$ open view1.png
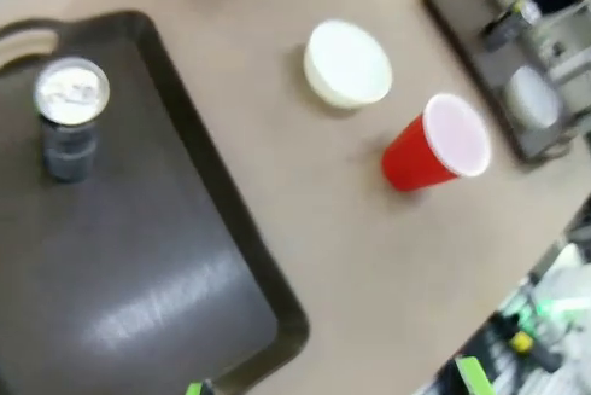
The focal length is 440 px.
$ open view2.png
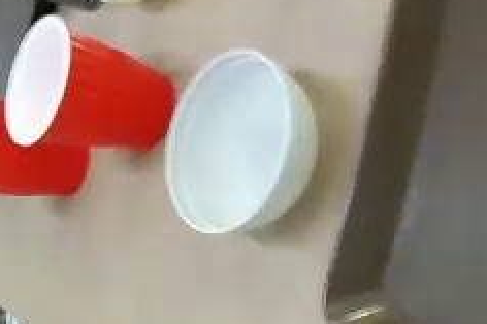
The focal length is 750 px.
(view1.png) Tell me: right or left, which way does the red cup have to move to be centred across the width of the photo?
left
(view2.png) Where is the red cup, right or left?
left
